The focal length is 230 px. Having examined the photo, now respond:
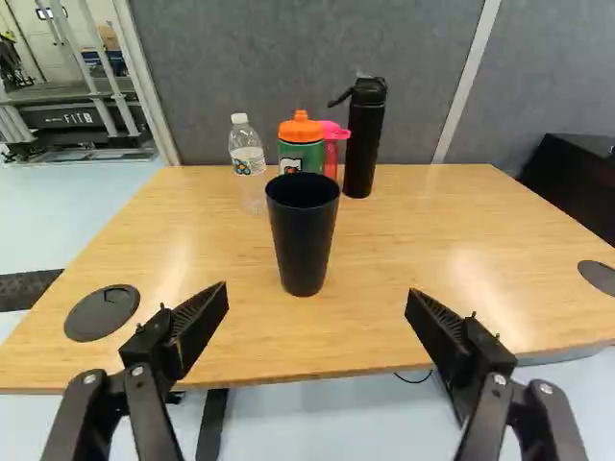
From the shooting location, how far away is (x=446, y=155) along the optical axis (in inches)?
30.66

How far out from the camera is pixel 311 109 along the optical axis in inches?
25.92

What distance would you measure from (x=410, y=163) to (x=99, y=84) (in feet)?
9.722

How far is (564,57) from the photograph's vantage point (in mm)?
604

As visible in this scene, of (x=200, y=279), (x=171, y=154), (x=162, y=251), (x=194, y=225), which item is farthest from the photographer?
(x=171, y=154)

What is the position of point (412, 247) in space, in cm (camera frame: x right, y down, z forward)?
(19.1, 1.5, 44.9)

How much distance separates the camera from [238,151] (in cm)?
42.8

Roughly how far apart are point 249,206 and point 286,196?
21.9cm

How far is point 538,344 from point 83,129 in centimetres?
366.9

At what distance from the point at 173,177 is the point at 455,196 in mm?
781

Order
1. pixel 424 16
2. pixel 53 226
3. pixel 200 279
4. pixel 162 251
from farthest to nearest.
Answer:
pixel 53 226 > pixel 424 16 > pixel 162 251 > pixel 200 279

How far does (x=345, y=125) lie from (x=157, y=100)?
51.5cm

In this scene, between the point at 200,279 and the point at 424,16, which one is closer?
the point at 200,279

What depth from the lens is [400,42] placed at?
1.887 ft

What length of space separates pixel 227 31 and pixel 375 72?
0.381 metres

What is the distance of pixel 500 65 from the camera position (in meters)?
0.617

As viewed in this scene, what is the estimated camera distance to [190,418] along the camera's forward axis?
80.5 cm

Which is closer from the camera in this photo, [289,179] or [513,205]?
[289,179]

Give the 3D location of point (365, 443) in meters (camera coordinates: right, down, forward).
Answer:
(0.170, 0.688, 0.760)

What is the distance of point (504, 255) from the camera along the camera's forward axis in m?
0.436

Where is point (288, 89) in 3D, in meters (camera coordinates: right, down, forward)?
(-0.072, -0.409, 0.621)

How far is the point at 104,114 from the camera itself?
83.08 inches

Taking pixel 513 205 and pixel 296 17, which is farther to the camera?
pixel 513 205
